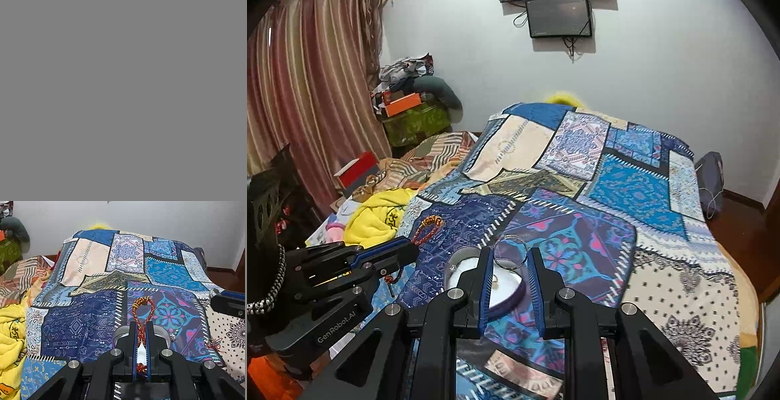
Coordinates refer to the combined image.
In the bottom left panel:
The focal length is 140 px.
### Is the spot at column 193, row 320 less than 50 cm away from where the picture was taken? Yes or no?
Yes

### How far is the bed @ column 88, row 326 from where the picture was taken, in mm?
About 259 mm

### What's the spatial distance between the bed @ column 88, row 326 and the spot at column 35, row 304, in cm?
About 21.2 cm

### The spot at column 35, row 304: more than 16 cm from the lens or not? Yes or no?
Yes

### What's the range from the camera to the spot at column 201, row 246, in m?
About 1.470 m

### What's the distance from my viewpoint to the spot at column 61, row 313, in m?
About 0.319 m

